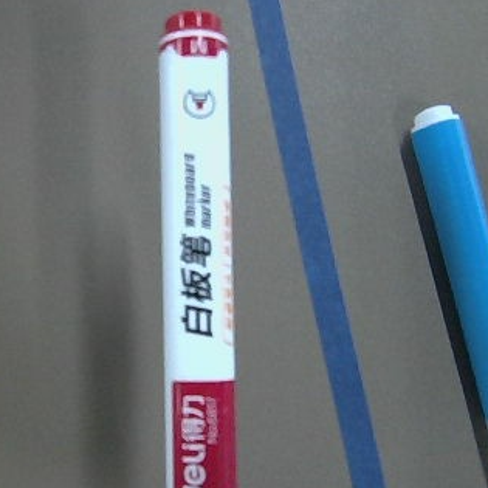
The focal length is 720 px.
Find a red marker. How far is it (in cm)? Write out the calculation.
Location: (195, 208)
Opposite edges: (164, 314), (233, 312)
Span in pixels = √((233 - 164)² + (314 - 312)²) = 69 px
Real span ≈ 1.4 cm
Distance from the camera = focal length · real span / span in pixels = 720 · 1.4 / 69 = 14.6 cm
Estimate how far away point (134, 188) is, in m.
0.229
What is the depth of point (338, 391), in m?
0.222
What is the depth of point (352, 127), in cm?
23.4
